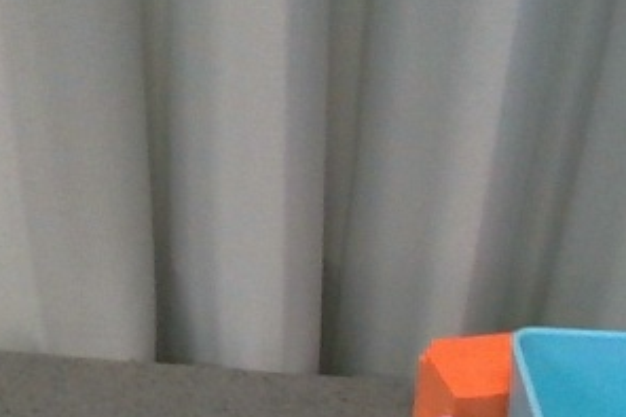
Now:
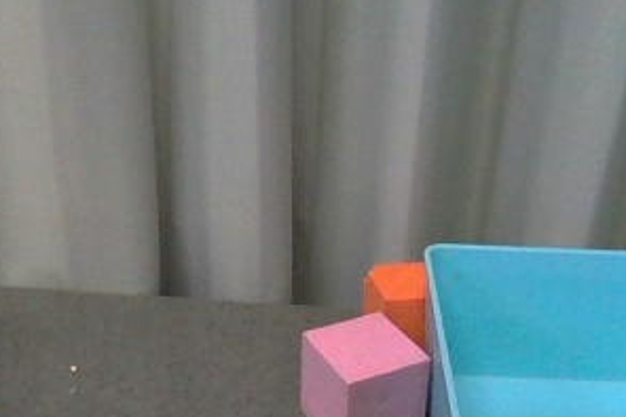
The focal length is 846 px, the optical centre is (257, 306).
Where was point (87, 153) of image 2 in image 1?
[65, 192]
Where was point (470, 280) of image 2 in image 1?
[571, 373]
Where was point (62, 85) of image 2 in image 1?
[31, 107]
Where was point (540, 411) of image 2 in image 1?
out of view
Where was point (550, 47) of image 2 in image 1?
out of view
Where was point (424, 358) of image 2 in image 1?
out of view
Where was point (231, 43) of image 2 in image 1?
[253, 54]
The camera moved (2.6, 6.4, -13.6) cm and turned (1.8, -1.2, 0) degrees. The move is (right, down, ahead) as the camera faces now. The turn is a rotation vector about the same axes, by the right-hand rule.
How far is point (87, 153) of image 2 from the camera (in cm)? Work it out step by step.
In image 1: (65, 192)
Lens distortion: small
Corrected for the turn = (65, 192) rotated by (-1.8, 1.2, 0) degrees = (84, 219)
Disparity in y = 219 − 153 = 66 px
Pixels from centre = 219 − 306 = -87 px
Depth = (focal length × move down − pixels from centre × move ahead) ÷ disparity = (846 × 6.4 − (-87) × (-13.6)) ÷ 66 = (5414.4 − 1183.2) ÷ 66 = 4231.2 ÷ 66 = 64.1 cm
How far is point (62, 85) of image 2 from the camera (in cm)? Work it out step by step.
In image 1: (31, 107)
Lens distortion: small
Corrected for the turn = (31, 107) rotated by (-1.8, 1.2, 0) degrees = (51, 136)
Disparity in y = 136 − 85 = 51 px
Pixels from centre = 136 − 306 = -170 px
Depth = (focal length × move down − pixels from centre × move ahead) ÷ disparity = (846 × 6.4 − (-170) × (-13.6)) ÷ 51 = (5414.4 − 2312) ÷ 51 = 3102.4 ÷ 51 = 60.8 cm
